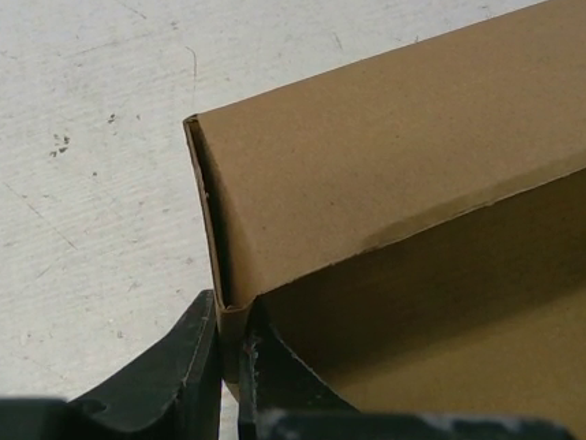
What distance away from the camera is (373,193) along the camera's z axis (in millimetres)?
115

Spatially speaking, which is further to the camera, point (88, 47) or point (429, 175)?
point (88, 47)

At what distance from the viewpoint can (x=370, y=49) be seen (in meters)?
0.255

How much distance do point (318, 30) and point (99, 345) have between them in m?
0.173

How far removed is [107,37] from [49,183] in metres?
0.082

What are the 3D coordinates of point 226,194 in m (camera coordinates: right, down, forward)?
(-0.015, -0.006, 0.122)

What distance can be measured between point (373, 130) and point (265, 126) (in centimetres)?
2.6

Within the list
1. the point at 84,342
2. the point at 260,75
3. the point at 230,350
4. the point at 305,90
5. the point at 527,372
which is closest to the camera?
the point at 230,350

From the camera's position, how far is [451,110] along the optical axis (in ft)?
0.417

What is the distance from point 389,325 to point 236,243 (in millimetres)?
88

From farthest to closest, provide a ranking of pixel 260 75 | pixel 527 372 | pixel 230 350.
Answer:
pixel 260 75 > pixel 527 372 > pixel 230 350

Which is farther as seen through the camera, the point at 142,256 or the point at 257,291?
the point at 142,256

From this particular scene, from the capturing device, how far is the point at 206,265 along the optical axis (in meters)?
0.214

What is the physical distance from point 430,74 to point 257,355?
0.083 metres

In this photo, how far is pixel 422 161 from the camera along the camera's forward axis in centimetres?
11.8

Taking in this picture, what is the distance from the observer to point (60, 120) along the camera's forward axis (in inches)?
9.51

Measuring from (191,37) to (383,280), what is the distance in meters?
0.152

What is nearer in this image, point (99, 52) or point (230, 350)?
point (230, 350)

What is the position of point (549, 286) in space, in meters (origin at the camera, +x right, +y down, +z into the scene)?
(0.090, 0.023, 0.194)

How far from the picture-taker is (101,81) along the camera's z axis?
0.250 m

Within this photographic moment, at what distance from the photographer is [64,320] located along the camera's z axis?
20.5 centimetres

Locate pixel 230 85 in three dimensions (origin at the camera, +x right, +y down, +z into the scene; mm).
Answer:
(-29, -62, 248)

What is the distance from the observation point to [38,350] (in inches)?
7.87
